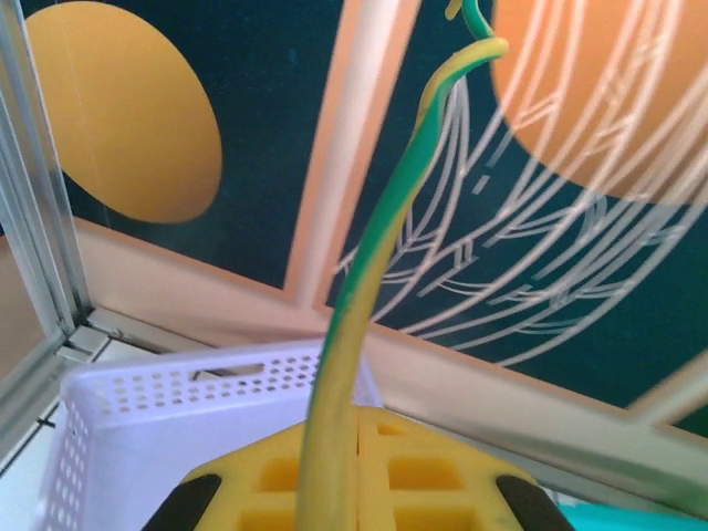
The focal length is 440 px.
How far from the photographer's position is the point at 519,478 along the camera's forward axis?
63mm

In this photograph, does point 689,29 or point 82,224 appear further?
point 82,224

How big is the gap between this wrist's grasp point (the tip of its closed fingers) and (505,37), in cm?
23.7

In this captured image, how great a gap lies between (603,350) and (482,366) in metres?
0.105

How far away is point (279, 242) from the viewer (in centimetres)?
38.0

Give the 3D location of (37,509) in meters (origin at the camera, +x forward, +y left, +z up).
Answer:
(0.276, 0.200, -0.154)

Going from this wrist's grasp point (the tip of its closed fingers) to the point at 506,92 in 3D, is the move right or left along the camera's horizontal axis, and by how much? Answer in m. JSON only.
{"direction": "right", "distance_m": 0.092}

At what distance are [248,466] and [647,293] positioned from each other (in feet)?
1.166

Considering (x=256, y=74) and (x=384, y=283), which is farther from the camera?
(x=384, y=283)

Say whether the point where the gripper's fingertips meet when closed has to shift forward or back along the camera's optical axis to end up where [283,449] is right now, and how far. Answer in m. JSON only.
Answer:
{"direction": "back", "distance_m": 0.022}

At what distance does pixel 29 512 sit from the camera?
1.128ft

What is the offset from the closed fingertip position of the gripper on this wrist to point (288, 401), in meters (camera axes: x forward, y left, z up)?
(0.358, 0.067, -0.103)

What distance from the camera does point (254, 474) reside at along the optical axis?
0.066m

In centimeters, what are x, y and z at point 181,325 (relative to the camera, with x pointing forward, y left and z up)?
(49.0, 19.1, -6.5)

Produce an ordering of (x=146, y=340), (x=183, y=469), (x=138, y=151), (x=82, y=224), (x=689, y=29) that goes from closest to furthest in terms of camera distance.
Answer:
(x=689, y=29)
(x=138, y=151)
(x=183, y=469)
(x=82, y=224)
(x=146, y=340)

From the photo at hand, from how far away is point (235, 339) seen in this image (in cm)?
48.2

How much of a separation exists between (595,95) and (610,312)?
0.178 meters

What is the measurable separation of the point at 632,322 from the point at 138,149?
1.381 ft

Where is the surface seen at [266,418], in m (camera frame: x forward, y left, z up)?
(0.435, 0.086, -0.150)

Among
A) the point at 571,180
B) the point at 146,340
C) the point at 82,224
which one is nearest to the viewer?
the point at 571,180

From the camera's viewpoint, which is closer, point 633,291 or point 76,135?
point 633,291

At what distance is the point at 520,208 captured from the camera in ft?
1.011

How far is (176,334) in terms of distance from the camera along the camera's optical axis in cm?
49.8

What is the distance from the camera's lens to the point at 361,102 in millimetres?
286

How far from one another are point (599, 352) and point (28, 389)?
0.526 meters

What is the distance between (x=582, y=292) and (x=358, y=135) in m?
0.212

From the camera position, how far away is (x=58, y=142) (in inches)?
14.32
